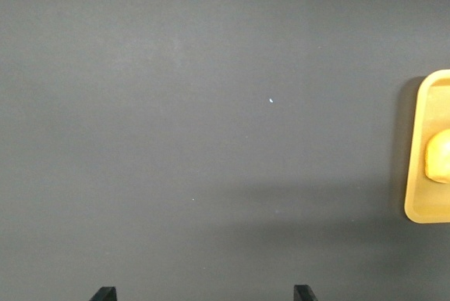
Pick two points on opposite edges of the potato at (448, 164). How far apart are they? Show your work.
Real span: about 9.3 cm
Edges: (448, 129), (448, 183)
Span in the image = 183 - 129 = 54 px
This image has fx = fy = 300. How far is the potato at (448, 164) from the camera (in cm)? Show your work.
Depth = focal length * real span / span in the image = 300 * 9.3 / 54 = 51.7 cm
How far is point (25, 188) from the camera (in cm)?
57.1
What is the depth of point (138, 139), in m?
0.545
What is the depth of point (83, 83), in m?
0.520
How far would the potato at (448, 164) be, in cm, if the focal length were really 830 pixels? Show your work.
Depth = focal length * real span / span in the image = 830 * 9.3 / 54 = 142.9 cm
